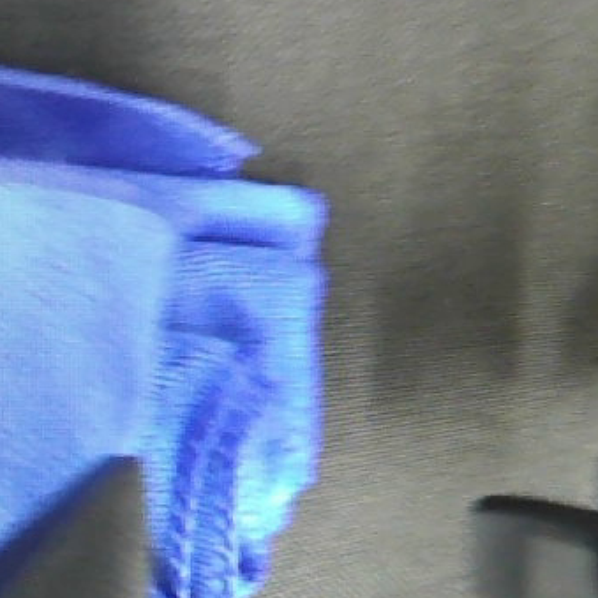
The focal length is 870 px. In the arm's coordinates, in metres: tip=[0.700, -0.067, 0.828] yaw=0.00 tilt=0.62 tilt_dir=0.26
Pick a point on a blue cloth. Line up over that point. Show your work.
Blue cloth: at (57, 286)
Spot straight below the gripper: (135, 358)
Error right in the picture ≈ -0.015 m
Error up in the picture ≈ 0.017 m
Picture right, in the arm's axes = (cos(yaw), sin(yaw)) = (cos(0.00), sin(0.00)) = (1.000, 0.000)
Picture up, in the arm's axes = (-sin(yaw), cos(yaw)) = (0.000, 1.000)
Move = error right * picture right + error up * picture up = -0.015 * (1.000, 0.000) + 0.017 * (0.000, 1.000) = (-0.015, 0.017) m
Goal = tip + move = (0.700, -0.067) + (-0.015, 0.017) = (0.685, -0.050) m
Distance to move = sqrt((-0.015)^2 + 0.017^2) = 0.023 m
Lined up before moving (within 0.02 m)? 0.023 >= 0.02, so no
